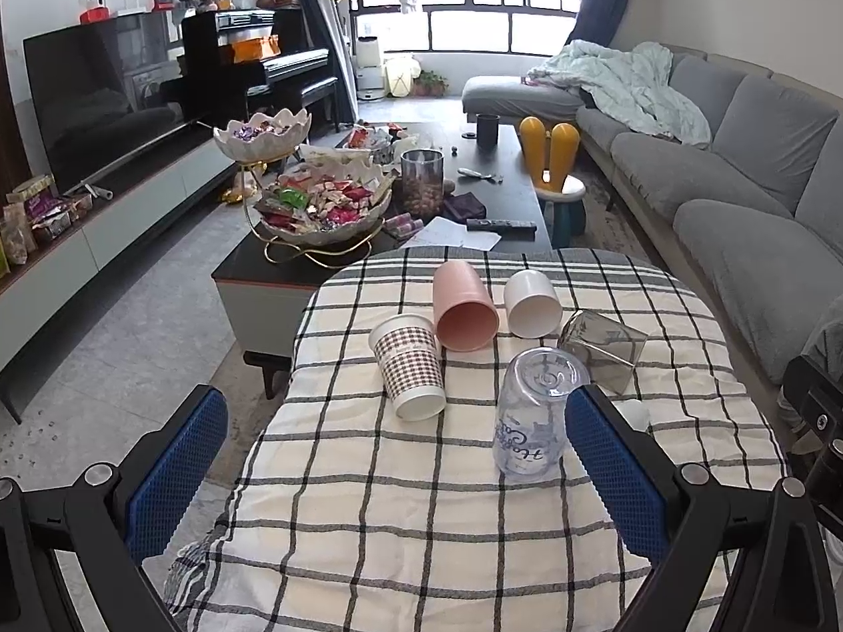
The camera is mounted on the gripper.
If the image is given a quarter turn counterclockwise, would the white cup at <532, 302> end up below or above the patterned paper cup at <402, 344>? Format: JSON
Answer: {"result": "above"}
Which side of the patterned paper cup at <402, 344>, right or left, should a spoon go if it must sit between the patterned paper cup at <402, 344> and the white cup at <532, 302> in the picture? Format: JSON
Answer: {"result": "right"}
